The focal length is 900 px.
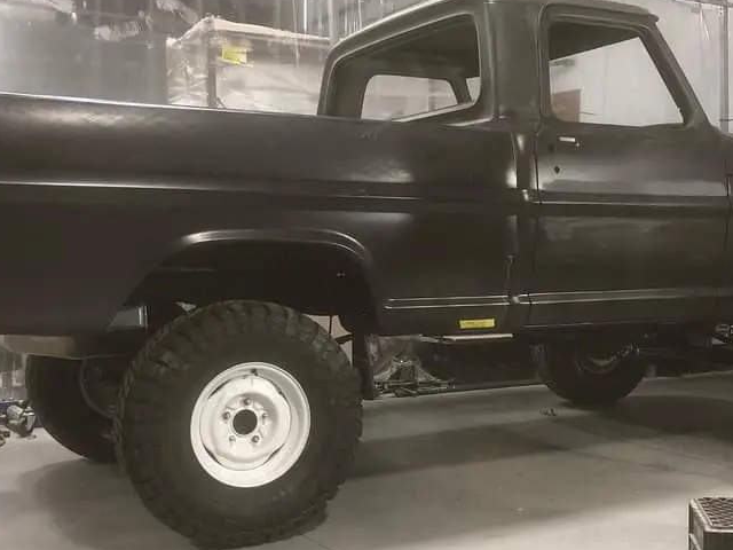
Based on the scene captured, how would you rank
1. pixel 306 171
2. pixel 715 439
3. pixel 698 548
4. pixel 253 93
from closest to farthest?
pixel 698 548 < pixel 306 171 < pixel 715 439 < pixel 253 93

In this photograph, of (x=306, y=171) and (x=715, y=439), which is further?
(x=715, y=439)

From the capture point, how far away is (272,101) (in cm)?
606

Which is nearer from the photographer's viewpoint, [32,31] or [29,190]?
[29,190]

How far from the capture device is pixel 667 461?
177 inches

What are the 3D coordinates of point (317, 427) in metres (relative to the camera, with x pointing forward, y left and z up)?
(3.35, 0.18, -0.57)

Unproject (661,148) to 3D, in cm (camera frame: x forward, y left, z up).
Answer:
(416, -139, 60)

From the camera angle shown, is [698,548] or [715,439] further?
[715,439]

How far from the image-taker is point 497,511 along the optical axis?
12.1ft

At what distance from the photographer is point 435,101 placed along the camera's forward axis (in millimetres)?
5915

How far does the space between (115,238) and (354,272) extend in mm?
960

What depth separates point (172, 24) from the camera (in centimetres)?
647

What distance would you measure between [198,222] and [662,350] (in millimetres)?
3026

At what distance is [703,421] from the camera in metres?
5.54

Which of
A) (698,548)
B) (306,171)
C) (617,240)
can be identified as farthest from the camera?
(617,240)

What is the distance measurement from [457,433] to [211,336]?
2460 mm

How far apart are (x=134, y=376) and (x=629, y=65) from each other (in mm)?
6538

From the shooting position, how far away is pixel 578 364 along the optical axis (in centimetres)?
590

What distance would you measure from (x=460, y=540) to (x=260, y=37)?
3776 mm

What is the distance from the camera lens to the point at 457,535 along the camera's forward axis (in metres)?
3.40

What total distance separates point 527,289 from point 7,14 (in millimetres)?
4653

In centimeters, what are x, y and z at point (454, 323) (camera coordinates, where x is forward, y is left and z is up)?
(368, -36, -20)

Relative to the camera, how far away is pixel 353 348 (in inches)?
162
